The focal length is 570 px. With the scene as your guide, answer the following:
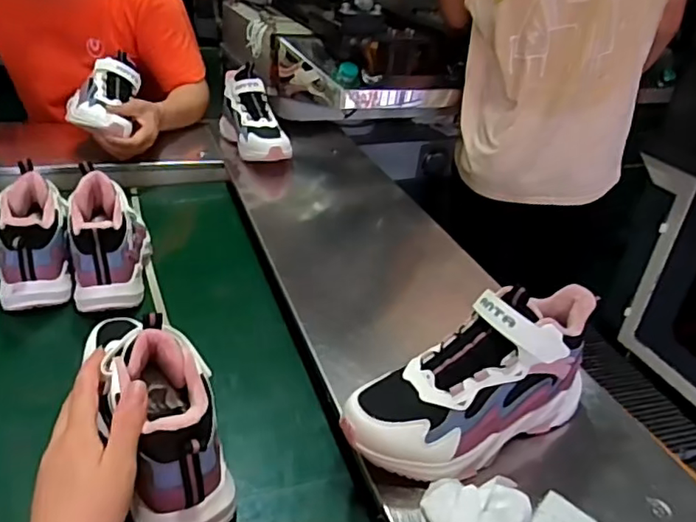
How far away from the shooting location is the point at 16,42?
1208mm

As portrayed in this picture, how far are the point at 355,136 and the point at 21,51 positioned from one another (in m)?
0.783

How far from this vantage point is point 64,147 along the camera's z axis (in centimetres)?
131.0

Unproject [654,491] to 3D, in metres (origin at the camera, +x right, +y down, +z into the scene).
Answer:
(0.275, 0.207, 0.516)

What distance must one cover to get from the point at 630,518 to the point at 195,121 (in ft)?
3.280

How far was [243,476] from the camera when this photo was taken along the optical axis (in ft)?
1.731

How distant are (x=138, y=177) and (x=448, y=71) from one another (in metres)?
0.678

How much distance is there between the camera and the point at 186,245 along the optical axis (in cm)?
105.5

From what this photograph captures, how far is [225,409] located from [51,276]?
28.9 centimetres

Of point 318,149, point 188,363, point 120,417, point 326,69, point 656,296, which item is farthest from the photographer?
point 656,296

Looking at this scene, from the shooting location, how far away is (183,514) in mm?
445

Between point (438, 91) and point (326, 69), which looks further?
point (438, 91)

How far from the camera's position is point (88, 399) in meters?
0.433

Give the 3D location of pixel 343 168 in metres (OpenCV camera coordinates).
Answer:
(-0.010, -0.201, 1.250)

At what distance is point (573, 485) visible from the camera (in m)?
0.528

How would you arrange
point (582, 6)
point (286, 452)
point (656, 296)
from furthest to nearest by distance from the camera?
point (656, 296) > point (582, 6) > point (286, 452)

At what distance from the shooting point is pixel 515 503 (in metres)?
0.448

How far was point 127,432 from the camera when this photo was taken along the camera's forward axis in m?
0.414

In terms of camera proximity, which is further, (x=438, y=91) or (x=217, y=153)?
(x=438, y=91)

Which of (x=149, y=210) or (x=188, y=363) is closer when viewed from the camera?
(x=188, y=363)

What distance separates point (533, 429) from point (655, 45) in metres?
0.832

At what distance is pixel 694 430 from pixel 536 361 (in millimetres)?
1462

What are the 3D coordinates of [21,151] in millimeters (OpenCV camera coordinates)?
(-753, -252, 1322)
